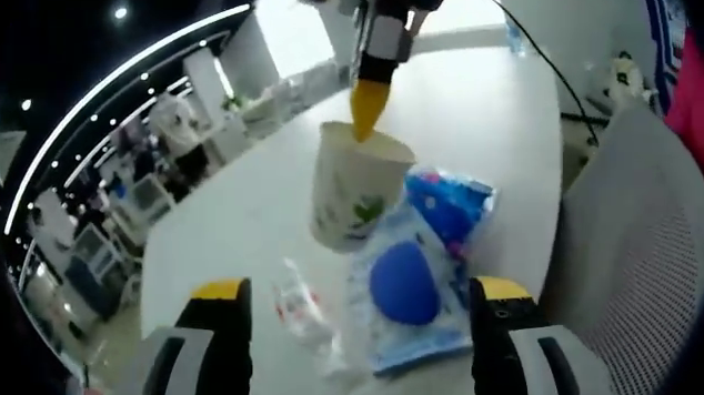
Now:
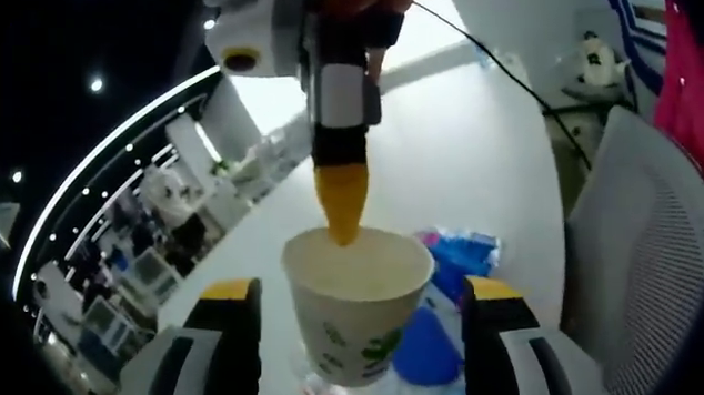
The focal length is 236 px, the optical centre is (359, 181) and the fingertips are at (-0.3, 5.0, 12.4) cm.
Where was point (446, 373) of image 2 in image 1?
[424, 314]
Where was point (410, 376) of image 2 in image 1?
[387, 309]
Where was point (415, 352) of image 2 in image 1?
[396, 284]
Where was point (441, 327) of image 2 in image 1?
[426, 266]
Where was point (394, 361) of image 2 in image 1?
[373, 288]
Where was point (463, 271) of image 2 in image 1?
[459, 212]
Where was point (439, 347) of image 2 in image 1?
[420, 287]
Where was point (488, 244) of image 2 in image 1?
[484, 192]
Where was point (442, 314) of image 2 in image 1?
[429, 253]
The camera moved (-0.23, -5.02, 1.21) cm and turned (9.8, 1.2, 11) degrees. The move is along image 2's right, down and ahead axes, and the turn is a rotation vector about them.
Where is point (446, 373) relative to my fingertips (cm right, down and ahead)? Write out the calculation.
In image 1: (424, 314)
Lens distortion: too large to triangulate
Depth ≈ 17.9 cm
Right of the camera ≈ 9.5 cm
Down from the camera ≈ 20.8 cm
From the fingertips = (right, down, depth) - fingertips = (9.5, 20.8, 17.9) - (-0.3, 5.0, 12.4) = (9.8, 15.8, 5.5) cm
Would closing now pinch that exact spot? no
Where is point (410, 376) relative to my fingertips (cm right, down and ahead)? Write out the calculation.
In image 1: (387, 309)
Lens distortion: too large to triangulate
Depth ≈ 19.3 cm
Right of the camera ≈ 5.8 cm
Down from the camera ≈ 22.0 cm
From the fingertips = (right, down, depth) - fingertips = (5.8, 22.0, 19.3) - (-0.3, 5.0, 12.4) = (6.1, 17.0, 6.9) cm
Would closing now pinch that exact spot? no
